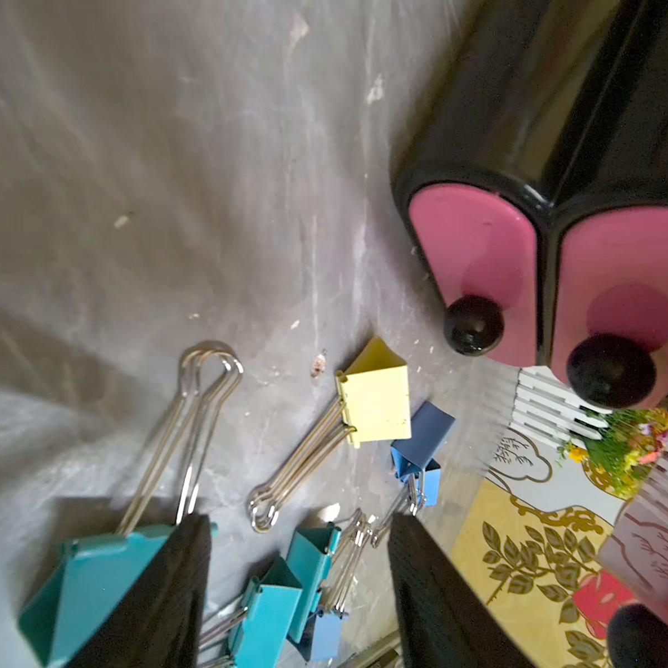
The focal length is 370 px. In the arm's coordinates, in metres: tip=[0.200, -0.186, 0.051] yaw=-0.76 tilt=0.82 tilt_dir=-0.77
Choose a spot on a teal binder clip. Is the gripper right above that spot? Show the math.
Teal binder clip: pixel (271, 597)
Where the gripper would land: (190, 439)
Error right in the image ≈ 0.022 m
Error up in the image ≈ -0.098 m
Image right, in the arm's axes = (cos(yaw), sin(yaw)) = (cos(-0.76), sin(-0.76)) = (0.725, -0.689)
Image up, in the arm's axes = (-sin(yaw), cos(yaw)) = (0.689, 0.725)
Move = error right × image right + error up × image up = 0.022 × (0.725, -0.689) + (-0.098) × (0.689, 0.725) = (-0.052, -0.086) m
Goal = tip + move = (0.200, -0.186) + (-0.052, -0.086) = (0.148, -0.272) m
Distance to move = √((-0.052)² + (-0.086)²) = 0.100 m
Lined up (within 0.02 m)? 0.100 ≥ 0.02, so no
